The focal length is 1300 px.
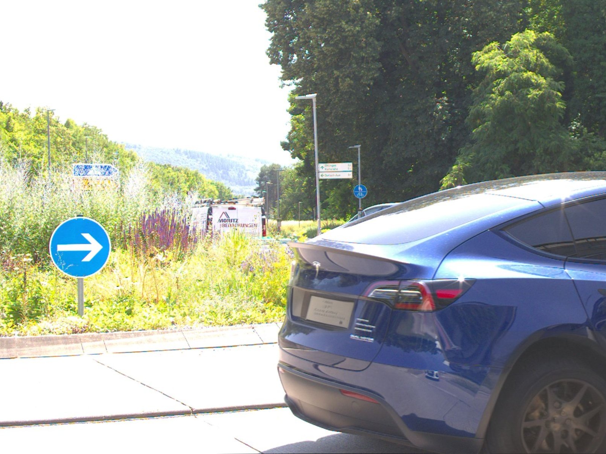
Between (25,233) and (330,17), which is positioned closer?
(25,233)

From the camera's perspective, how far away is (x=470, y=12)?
58.8 m

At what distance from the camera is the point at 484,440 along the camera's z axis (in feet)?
20.4

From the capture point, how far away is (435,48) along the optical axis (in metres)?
58.9

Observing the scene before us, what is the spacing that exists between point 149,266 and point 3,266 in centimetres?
198

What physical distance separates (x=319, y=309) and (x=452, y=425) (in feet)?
2.80

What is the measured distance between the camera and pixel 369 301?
6.19 m

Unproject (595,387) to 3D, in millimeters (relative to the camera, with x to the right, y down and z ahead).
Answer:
(1471, 806, 6512)

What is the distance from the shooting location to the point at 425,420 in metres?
6.08

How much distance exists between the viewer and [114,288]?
14474 mm

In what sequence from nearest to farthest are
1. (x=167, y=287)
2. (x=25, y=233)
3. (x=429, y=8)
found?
1. (x=167, y=287)
2. (x=25, y=233)
3. (x=429, y=8)

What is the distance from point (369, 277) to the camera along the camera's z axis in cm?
622

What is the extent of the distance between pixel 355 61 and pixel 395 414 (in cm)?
5165

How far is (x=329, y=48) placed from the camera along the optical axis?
57070 millimetres

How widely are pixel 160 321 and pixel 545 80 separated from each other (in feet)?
133

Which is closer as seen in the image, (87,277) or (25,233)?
(87,277)

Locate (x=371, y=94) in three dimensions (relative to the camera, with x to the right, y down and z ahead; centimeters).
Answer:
(307, -592, 5822)

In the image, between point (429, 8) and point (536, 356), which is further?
point (429, 8)

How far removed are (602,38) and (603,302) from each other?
174ft

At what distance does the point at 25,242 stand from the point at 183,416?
7877 millimetres

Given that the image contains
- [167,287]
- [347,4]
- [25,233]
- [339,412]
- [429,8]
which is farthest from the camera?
[429,8]

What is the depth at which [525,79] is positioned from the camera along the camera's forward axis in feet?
168

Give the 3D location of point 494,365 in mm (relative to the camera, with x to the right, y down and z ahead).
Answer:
(908, 652, 6150)
